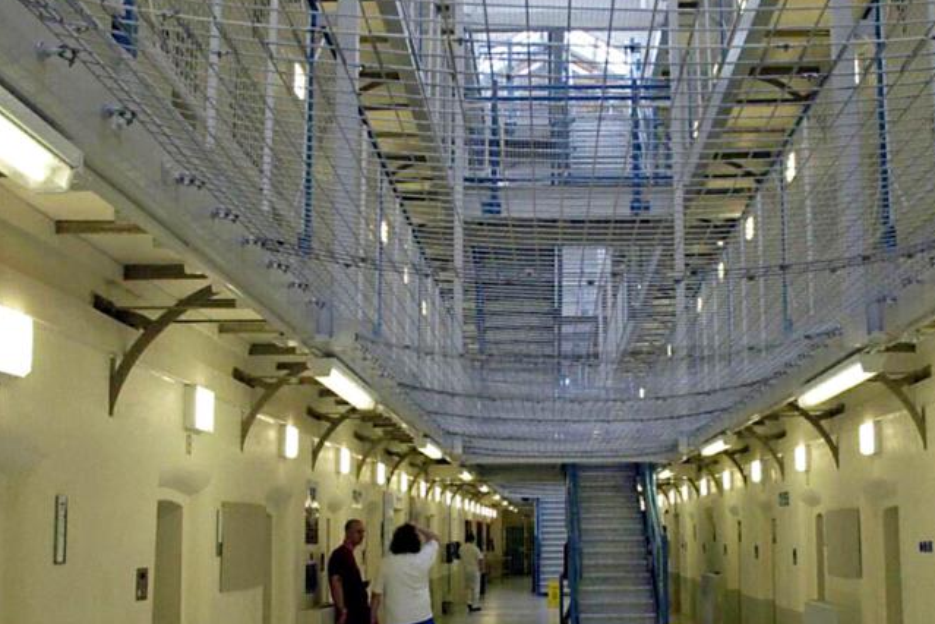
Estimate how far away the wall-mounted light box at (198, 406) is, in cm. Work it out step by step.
Edges: (200, 385), (200, 432)
Physical span ≈ 22.2 cm
Span in pixels = 432 - 385 = 47 px
Focal length ≈ 1170 px
Distance = focal length * physical span / span in pixels = 1170 * 22.2 / 47 = 552.6 cm
